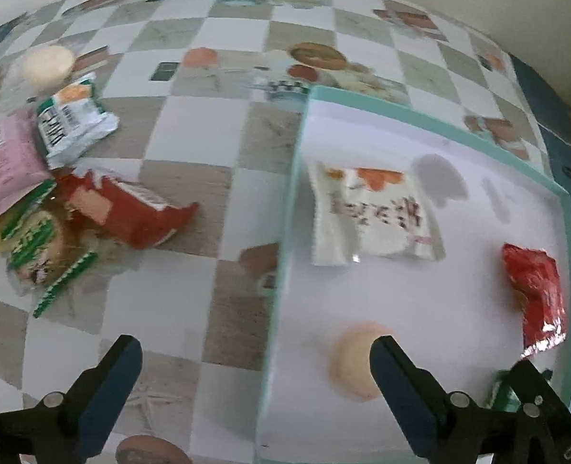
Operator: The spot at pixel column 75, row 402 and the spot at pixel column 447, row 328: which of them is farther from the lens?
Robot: spot at pixel column 447, row 328
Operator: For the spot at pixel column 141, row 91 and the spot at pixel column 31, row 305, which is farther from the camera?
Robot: spot at pixel column 141, row 91
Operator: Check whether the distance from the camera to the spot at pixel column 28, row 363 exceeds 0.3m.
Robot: no
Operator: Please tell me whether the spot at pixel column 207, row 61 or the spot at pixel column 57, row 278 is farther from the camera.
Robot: spot at pixel column 207, row 61
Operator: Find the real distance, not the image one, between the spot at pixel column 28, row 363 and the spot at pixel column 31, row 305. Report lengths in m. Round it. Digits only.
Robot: 0.04
